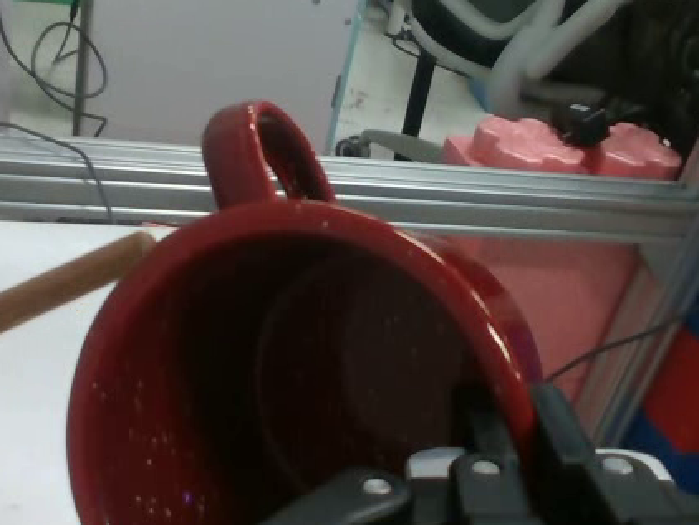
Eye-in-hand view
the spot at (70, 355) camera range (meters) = 0.66
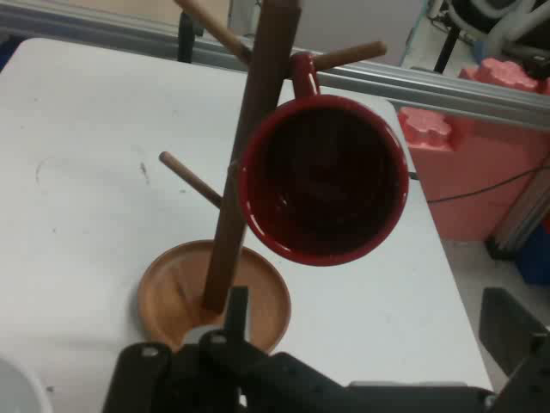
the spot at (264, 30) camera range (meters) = 0.31
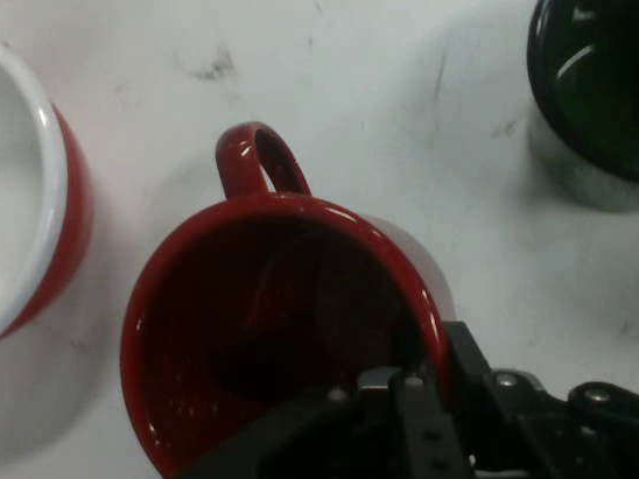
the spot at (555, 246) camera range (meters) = 0.28
